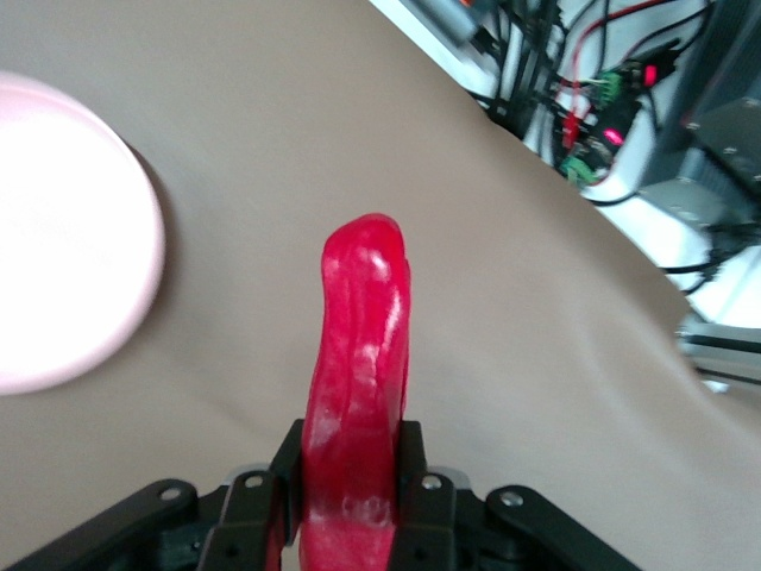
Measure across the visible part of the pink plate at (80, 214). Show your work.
Real span ≈ 17.3 cm
Edges: (82, 105), (82, 372)
Span in the image = 372 - 105 = 267 px
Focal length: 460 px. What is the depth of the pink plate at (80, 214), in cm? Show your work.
Distance from the camera = focal length · real span / span in the image = 460 · 17.3 / 267 = 29.8 cm
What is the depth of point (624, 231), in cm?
38.8
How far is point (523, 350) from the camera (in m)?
0.386
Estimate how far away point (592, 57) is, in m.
0.376
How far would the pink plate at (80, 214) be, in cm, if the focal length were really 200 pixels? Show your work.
Distance from the camera = focal length · real span / span in the image = 200 · 17.3 / 267 = 13.0 cm
